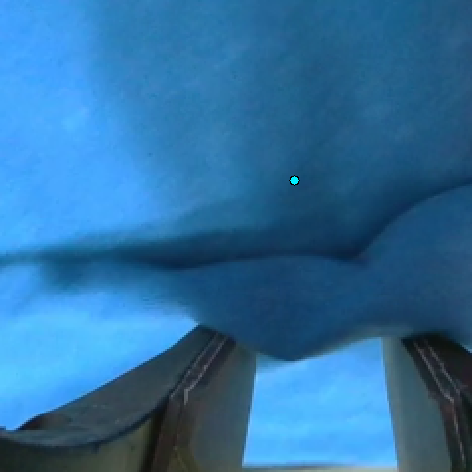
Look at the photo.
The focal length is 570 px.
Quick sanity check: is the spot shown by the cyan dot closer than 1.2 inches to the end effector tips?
nope

